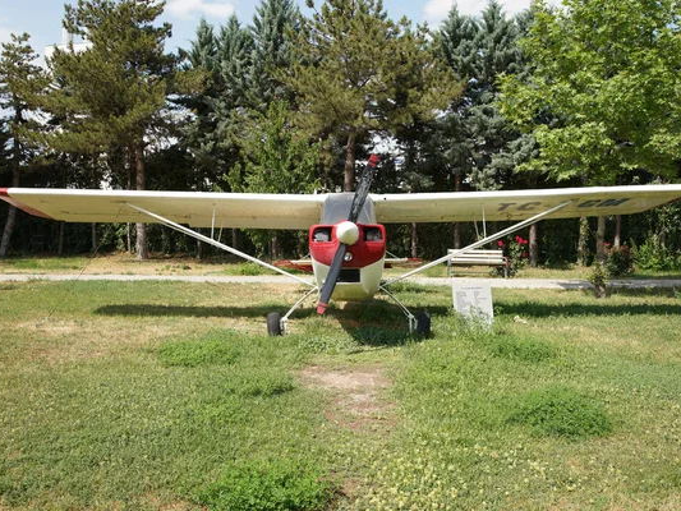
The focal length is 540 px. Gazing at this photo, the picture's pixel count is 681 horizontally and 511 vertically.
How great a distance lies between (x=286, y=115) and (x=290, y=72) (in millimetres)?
3434

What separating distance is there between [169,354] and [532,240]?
17323mm

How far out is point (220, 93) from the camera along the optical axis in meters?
24.7

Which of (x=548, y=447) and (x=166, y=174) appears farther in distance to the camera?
(x=166, y=174)

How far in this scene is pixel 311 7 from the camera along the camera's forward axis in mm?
20821

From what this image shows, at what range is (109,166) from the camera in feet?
88.3

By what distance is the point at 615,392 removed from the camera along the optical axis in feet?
18.6

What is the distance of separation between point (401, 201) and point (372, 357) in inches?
128

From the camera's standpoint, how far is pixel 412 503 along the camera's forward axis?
11.8ft

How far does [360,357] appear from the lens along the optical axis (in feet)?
24.1

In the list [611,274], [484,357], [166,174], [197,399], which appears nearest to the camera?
[197,399]

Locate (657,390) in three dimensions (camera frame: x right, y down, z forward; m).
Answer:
(3.40, 1.45, 5.75)

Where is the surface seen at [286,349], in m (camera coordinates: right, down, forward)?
(-0.75, 1.32, 7.61)

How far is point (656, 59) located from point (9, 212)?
2653 centimetres

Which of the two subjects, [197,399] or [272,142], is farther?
[272,142]

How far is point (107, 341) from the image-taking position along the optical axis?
26.4 feet

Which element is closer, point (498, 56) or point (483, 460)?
point (483, 460)

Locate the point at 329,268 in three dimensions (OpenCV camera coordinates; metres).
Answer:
(-0.16, 0.19, 7.65)

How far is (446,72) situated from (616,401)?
55.8ft

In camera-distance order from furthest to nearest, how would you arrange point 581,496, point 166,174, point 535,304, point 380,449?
1. point 166,174
2. point 535,304
3. point 380,449
4. point 581,496

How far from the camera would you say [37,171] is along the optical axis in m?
26.0

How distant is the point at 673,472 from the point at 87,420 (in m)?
4.82

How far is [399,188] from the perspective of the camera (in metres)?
23.6
